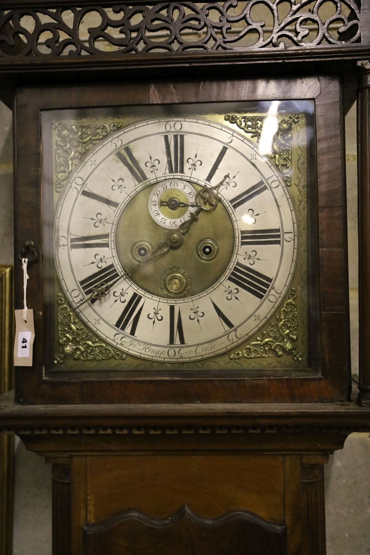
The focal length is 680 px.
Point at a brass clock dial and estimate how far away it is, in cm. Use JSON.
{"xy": [175, 239], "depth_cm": 77.6}
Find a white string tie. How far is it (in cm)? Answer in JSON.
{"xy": [25, 286], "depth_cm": 77.0}
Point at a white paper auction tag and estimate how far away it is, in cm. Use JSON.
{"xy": [24, 338], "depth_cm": 76.5}
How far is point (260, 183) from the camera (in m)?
0.774
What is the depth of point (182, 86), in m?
0.773
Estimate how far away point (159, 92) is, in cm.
77.4
